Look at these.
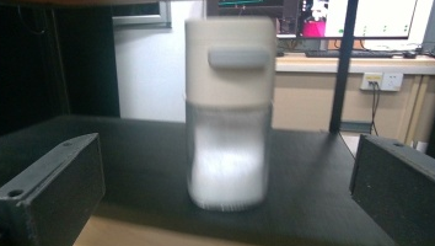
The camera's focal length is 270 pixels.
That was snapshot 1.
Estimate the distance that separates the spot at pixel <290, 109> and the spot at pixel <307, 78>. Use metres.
Somewhere around 0.19 m.
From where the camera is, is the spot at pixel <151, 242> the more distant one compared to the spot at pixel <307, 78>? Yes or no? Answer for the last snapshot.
no
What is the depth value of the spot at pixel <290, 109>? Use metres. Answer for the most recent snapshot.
The camera is 1.57 m from the spot at pixel <290, 109>.
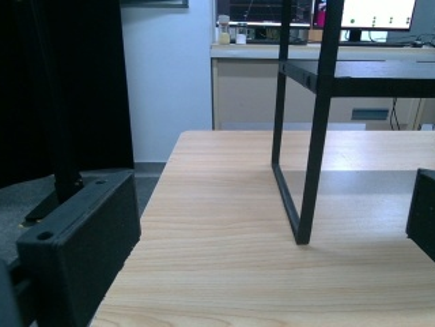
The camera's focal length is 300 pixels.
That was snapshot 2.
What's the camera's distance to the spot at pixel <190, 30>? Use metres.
The spot at pixel <190, 30> sits about 1.54 m away.
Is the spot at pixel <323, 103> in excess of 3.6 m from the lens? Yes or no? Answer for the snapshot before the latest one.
no
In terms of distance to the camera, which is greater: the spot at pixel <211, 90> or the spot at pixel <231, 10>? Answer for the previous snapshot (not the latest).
The spot at pixel <231, 10> is further away.
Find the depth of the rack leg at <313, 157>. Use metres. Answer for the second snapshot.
Estimated at 0.25 m.
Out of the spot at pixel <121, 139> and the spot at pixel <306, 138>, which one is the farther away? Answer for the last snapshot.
The spot at pixel <121, 139> is deeper.
